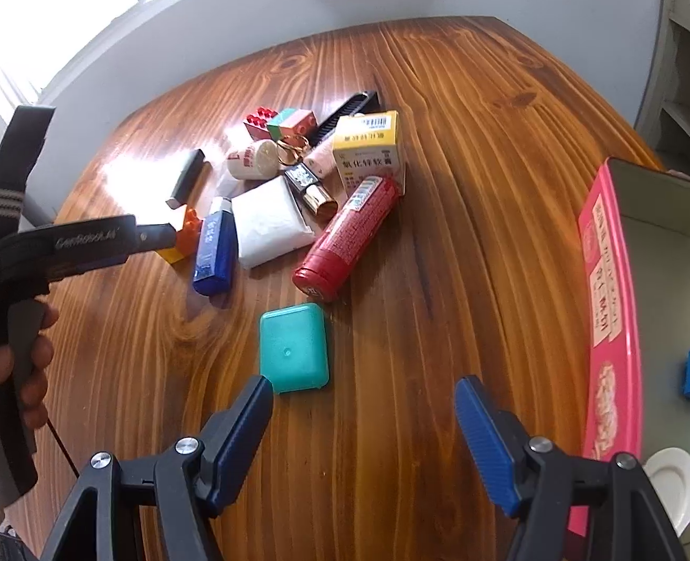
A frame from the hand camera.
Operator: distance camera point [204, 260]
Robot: ~225mm
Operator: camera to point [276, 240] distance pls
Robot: ~224mm
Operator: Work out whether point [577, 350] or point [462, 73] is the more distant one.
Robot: point [462, 73]
